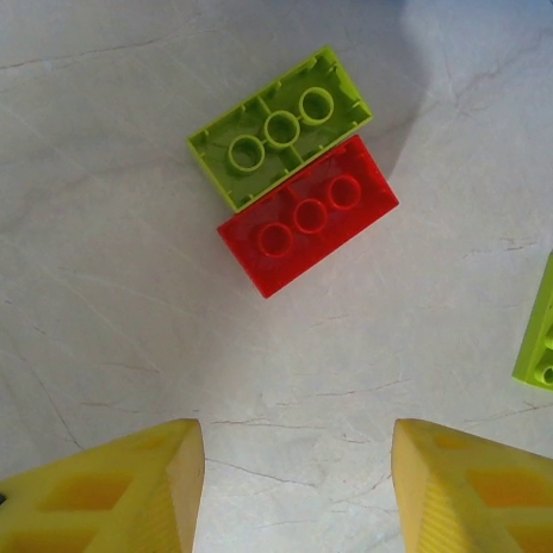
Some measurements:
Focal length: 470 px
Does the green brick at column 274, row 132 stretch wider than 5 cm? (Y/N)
N
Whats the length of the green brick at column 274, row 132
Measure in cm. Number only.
6.4
